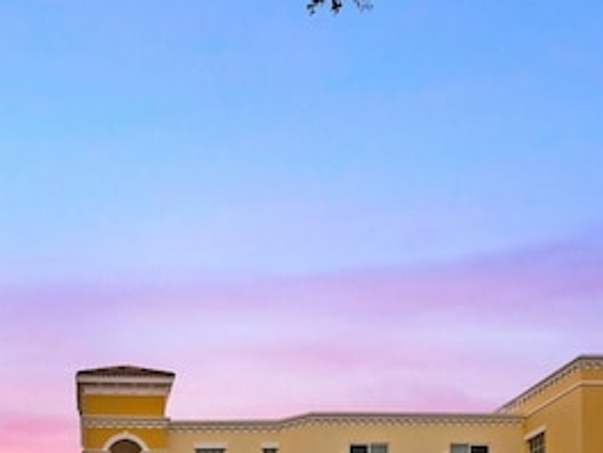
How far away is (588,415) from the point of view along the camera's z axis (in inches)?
1572

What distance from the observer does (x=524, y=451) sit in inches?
1776

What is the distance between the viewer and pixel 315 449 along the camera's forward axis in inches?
1775

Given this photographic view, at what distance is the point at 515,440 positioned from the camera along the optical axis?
1786 inches

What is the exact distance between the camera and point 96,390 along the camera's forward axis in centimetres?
4292

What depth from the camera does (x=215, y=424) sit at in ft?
149

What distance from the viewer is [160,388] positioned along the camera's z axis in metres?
43.3
